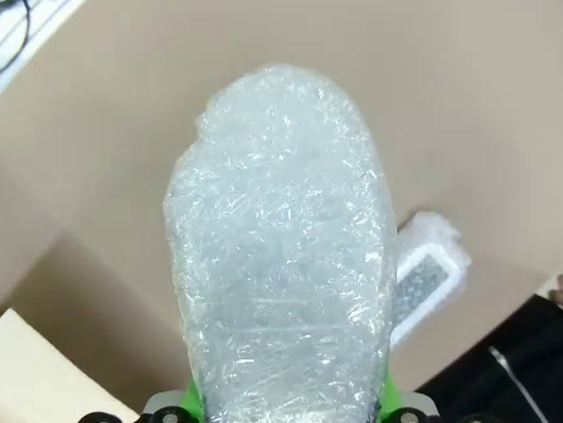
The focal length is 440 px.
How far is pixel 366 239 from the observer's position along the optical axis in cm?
10.8

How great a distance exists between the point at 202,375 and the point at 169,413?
0.014 metres

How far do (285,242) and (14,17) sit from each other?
0.563 m

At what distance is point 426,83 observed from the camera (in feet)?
1.380

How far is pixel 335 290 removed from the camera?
10.9 centimetres

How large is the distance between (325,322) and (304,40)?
34.0 cm

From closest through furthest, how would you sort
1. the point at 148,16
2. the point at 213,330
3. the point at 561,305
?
the point at 213,330
the point at 148,16
the point at 561,305

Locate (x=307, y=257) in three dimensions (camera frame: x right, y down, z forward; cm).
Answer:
(0.6, 1.1, 10.7)

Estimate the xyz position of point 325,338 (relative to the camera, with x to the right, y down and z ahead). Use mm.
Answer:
(11, 32, 111)

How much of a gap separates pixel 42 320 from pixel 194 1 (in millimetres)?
376

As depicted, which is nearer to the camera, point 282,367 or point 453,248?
point 282,367

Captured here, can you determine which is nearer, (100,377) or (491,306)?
(100,377)

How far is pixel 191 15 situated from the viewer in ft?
1.224

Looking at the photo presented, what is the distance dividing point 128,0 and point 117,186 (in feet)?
0.586

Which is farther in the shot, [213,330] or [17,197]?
[17,197]

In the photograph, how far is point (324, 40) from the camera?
396mm

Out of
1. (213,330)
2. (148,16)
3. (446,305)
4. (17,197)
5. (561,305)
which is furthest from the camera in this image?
(561,305)

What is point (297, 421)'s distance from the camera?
115 mm

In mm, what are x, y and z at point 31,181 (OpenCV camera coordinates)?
(-250, -33, 396)

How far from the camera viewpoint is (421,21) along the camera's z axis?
0.400 m

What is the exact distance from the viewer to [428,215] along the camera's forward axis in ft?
1.434

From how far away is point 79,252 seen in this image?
1.397 feet

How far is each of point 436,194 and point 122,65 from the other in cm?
34.3
